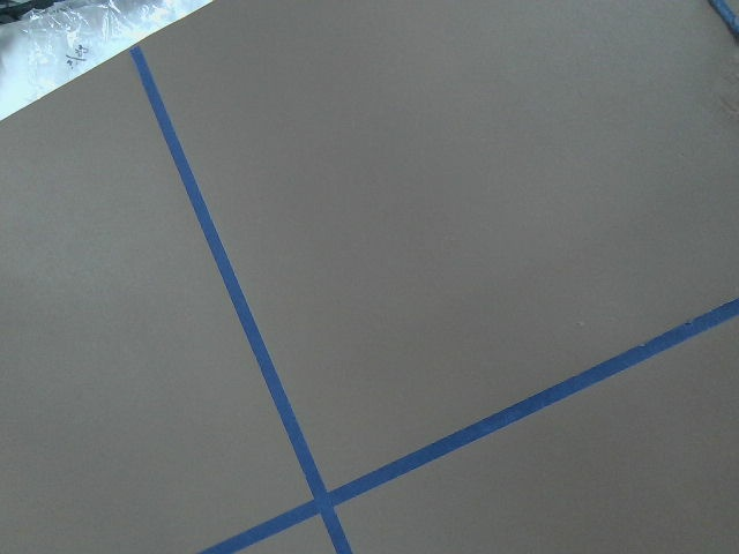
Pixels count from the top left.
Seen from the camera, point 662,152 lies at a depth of 369 mm.
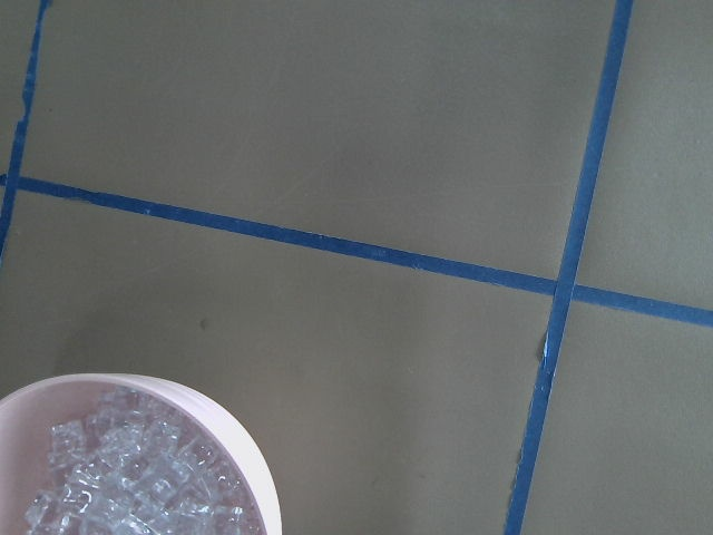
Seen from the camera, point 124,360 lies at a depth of 373 mm.
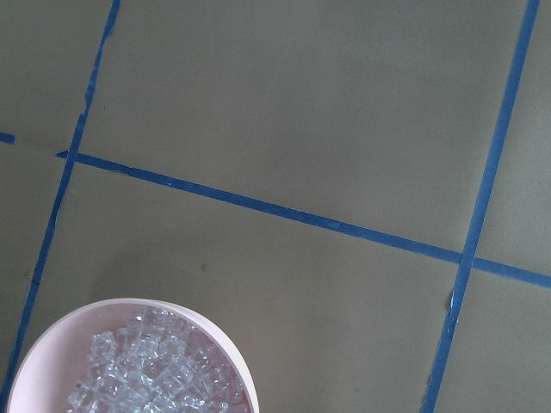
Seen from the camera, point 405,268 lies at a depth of 365 mm.
